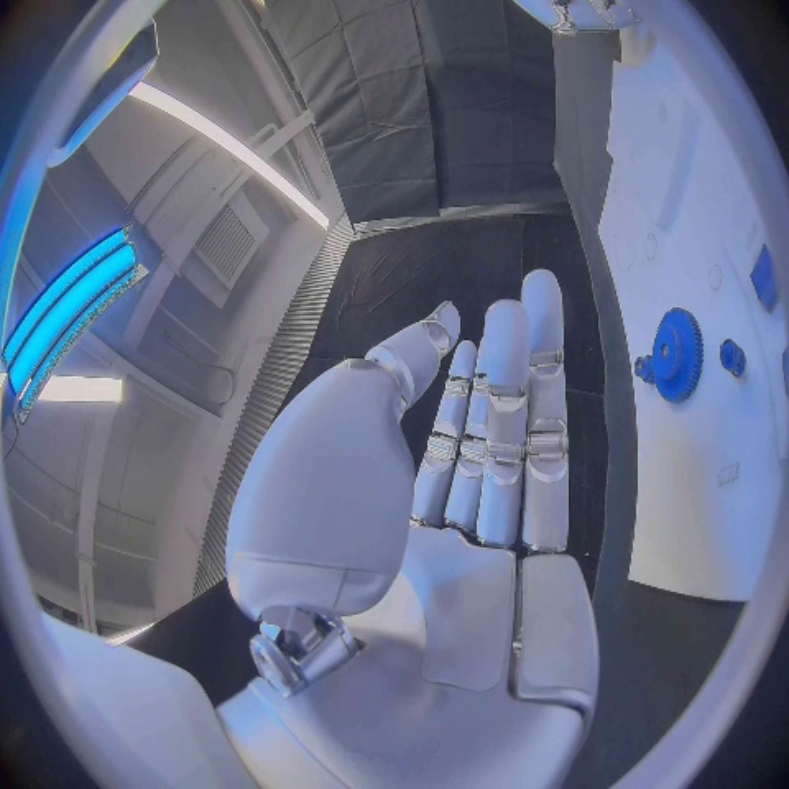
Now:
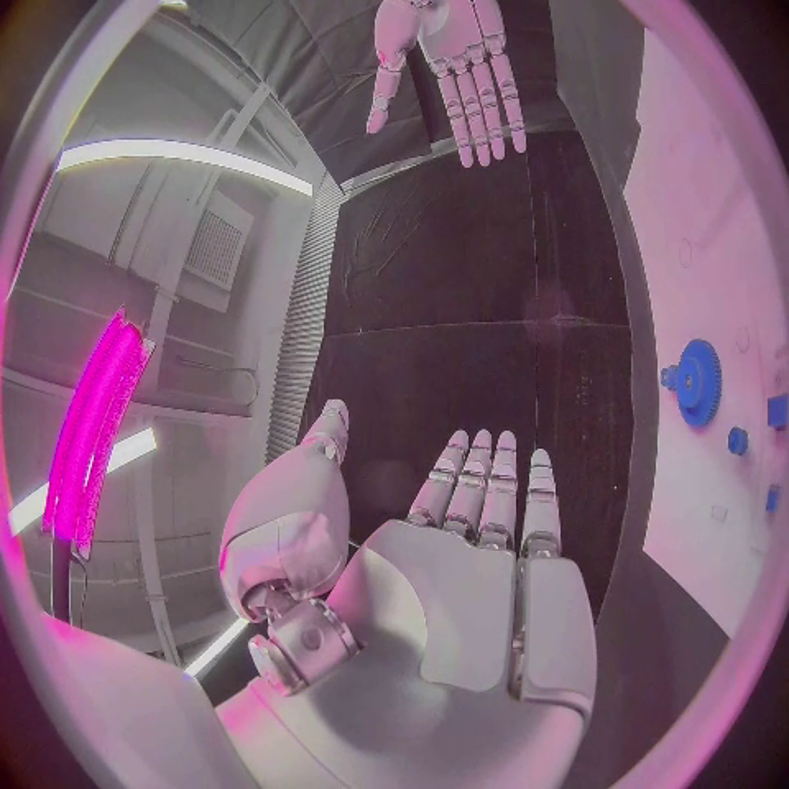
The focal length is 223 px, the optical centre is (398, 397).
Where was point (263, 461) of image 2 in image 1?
[222, 465]
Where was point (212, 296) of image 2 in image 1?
[213, 288]
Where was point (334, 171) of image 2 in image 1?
[350, 211]
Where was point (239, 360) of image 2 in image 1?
[222, 359]
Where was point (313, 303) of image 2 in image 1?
[304, 324]
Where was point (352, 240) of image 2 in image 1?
[353, 276]
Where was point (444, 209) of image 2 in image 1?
[442, 266]
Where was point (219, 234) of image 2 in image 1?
[234, 232]
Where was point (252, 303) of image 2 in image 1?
[248, 309]
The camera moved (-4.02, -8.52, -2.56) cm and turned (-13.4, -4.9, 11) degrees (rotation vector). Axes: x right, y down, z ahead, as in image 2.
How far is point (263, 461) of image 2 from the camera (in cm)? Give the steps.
Same point in image 1: (222, 465)
Lens distortion: too large to triangulate
Depth ~ 131.1 cm
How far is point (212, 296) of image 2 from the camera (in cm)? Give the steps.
Same point in image 1: (213, 288)
Lens distortion: too large to triangulate
Depth ~ 133.0 cm
